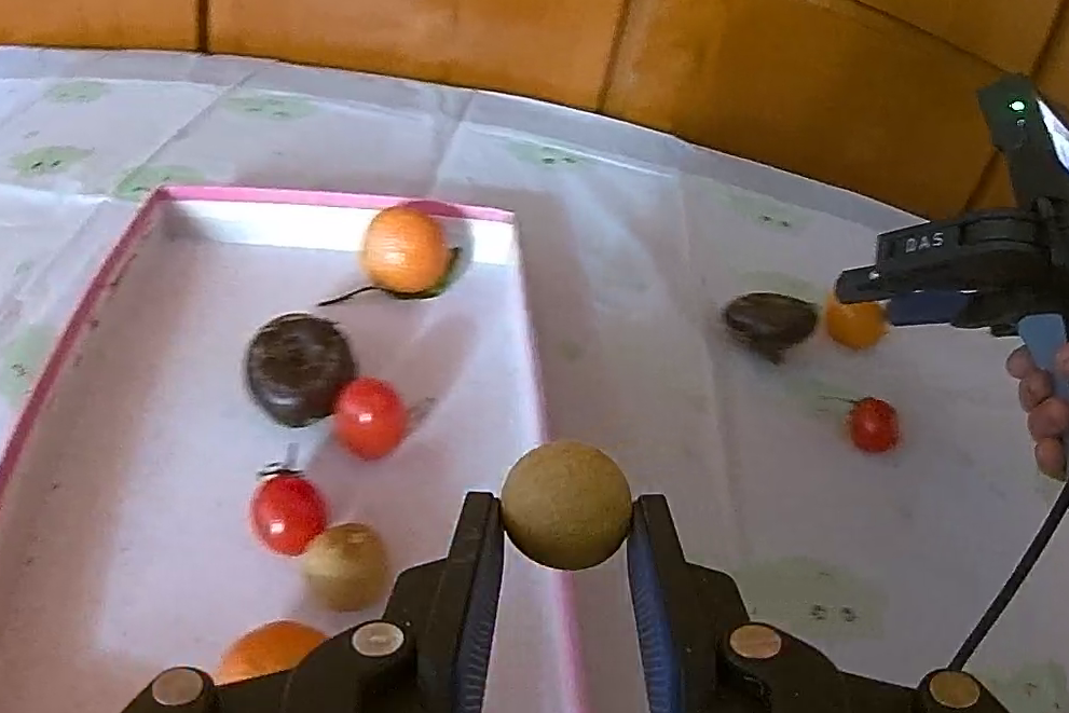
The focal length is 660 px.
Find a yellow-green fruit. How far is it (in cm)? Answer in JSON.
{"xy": [563, 493], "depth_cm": 10.8}
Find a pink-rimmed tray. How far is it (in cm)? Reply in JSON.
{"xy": [113, 562], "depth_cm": 17.4}
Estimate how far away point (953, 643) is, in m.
0.229
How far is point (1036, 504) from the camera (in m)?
0.308
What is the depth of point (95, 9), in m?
0.462
